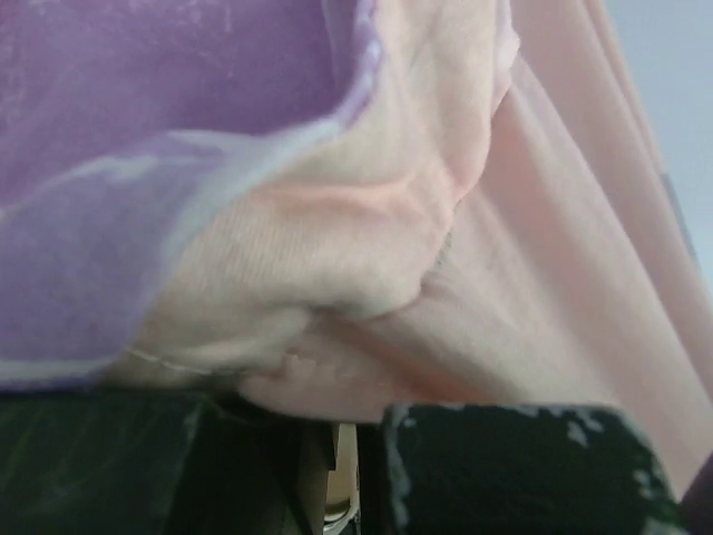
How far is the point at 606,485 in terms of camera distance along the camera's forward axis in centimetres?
3.2

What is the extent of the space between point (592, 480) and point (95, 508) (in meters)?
0.04

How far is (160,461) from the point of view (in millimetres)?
34

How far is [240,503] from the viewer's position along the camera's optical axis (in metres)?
0.05

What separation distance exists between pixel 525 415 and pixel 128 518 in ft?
0.10

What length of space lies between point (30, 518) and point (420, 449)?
0.03 meters

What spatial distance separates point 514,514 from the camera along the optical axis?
0.03 metres

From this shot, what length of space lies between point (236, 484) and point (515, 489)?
31mm

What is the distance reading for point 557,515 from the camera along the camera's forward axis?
32 millimetres

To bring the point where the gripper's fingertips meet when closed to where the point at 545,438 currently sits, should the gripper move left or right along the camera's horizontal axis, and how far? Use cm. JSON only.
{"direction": "right", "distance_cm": 2.0}

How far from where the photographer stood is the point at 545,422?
36 mm

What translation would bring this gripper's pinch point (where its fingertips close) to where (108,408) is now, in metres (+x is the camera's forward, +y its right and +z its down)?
(-0.112, -0.016, -0.004)

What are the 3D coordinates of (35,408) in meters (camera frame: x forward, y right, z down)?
(0.038, -0.027, 0.012)

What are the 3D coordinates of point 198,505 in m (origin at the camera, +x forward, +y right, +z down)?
(0.039, -0.014, 0.021)

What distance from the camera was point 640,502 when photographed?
32 mm

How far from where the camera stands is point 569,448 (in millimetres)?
34

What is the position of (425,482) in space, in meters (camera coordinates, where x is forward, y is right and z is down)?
(0.033, 0.005, 0.016)

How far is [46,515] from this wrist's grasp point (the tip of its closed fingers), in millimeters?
119

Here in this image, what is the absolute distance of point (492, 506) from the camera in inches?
1.26

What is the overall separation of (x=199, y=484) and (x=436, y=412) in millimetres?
22
